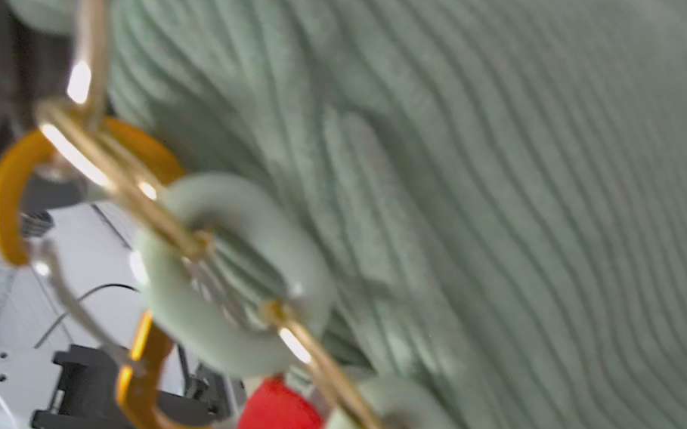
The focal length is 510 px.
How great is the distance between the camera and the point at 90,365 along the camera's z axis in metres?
0.389

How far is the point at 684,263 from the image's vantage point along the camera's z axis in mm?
77

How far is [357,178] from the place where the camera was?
0.057m

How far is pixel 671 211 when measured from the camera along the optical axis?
0.077 meters

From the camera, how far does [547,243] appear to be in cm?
6.4

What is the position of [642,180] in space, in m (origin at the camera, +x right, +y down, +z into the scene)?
(0.042, -0.004, 0.074)

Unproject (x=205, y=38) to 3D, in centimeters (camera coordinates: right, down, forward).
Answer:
(-1.4, -1.7, 5.2)

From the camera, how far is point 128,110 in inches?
2.18

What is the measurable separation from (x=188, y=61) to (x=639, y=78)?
64 mm

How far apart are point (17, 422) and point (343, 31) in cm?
42.1

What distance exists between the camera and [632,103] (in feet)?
0.243

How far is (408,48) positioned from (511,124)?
16mm

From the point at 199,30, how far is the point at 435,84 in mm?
26

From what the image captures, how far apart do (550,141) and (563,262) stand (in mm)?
14

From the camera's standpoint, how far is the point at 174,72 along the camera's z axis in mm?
53

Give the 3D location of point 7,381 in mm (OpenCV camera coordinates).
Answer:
(-251, 116, 368)

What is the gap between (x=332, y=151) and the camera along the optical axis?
0.056 metres
